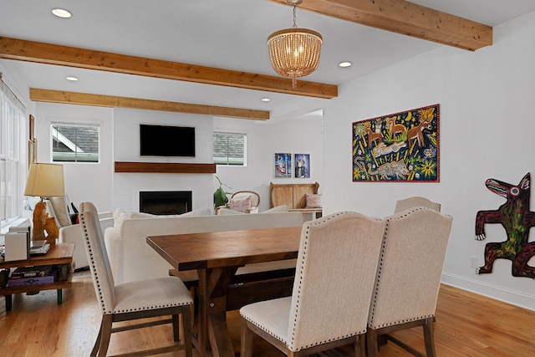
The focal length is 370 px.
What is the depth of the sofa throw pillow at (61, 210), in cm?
448.4
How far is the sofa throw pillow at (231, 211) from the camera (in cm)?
378.3
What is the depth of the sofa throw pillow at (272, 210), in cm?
407.8
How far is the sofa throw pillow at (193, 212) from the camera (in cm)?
364.6
